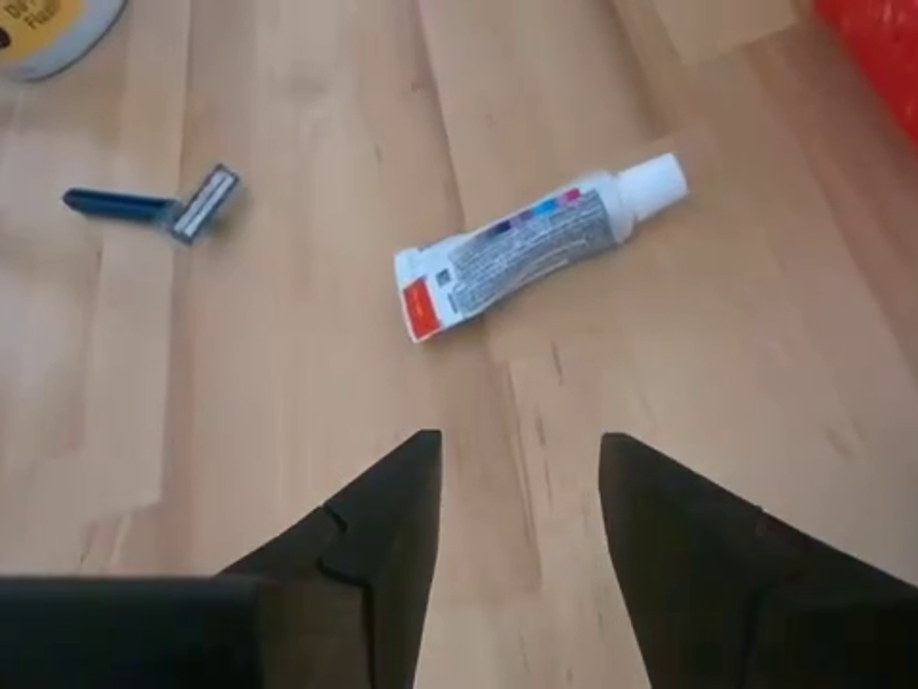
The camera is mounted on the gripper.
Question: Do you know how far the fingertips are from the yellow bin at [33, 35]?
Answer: roughly 43 centimeters

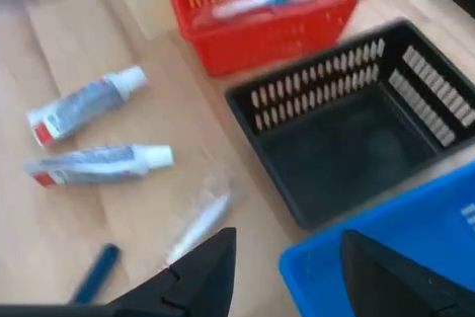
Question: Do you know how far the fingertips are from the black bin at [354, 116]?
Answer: roughly 19 centimeters

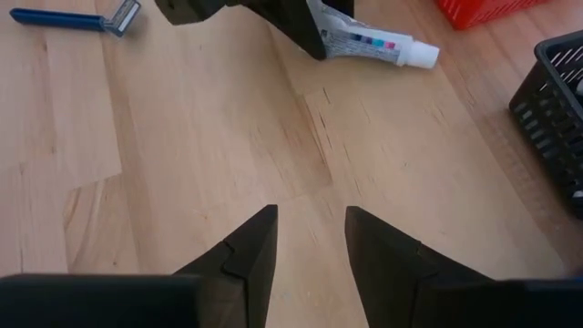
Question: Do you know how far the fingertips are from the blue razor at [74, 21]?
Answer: roughly 28 centimeters

